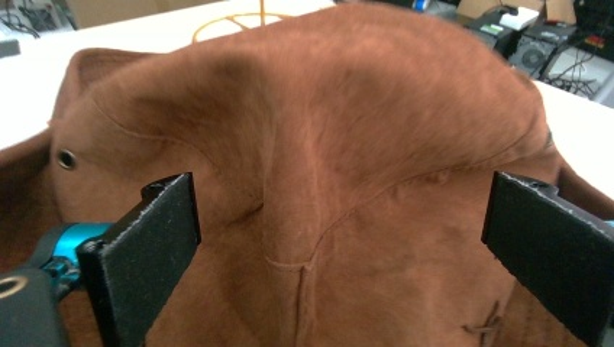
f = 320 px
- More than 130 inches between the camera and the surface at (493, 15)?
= No.
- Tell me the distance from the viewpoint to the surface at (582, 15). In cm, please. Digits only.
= 201.2
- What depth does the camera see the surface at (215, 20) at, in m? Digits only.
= 0.400
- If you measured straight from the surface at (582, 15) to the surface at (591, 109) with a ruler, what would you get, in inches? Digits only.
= 97.0
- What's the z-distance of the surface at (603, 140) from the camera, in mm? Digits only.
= 264
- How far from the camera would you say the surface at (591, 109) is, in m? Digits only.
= 0.303
